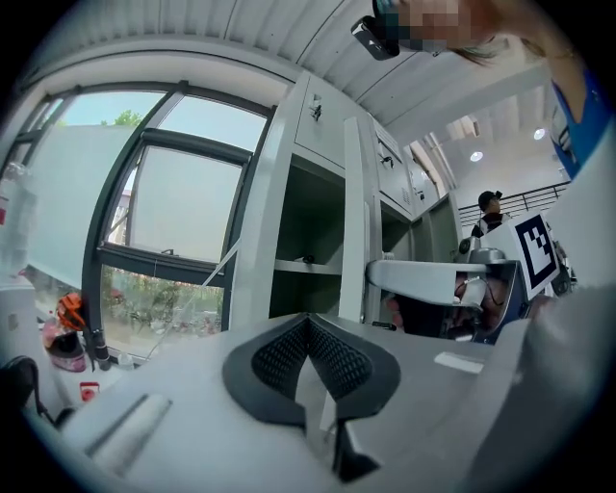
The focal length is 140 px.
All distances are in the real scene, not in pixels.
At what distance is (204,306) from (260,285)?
911mm

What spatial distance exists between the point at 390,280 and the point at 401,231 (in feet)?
1.882

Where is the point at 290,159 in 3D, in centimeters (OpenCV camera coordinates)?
(-3.5, -16.7, 26.2)

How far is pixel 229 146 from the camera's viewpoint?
85.8 centimetres

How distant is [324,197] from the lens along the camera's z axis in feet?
1.502

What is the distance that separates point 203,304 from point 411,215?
1253 mm

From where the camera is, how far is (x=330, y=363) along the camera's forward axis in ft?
0.253

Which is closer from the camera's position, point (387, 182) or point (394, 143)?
point (387, 182)

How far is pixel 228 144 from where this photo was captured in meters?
0.857

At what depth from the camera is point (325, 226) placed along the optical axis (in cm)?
58.9

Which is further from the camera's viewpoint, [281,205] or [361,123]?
[361,123]

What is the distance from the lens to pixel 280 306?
0.639 meters

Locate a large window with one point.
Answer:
(183, 211)

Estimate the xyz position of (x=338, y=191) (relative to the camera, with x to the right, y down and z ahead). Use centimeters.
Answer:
(8.8, -15.5, 40.6)

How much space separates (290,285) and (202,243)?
64.9cm

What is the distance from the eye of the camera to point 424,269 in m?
0.095

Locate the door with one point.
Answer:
[355, 231]

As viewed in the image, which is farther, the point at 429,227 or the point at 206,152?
the point at 206,152

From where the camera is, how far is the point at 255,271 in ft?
0.676
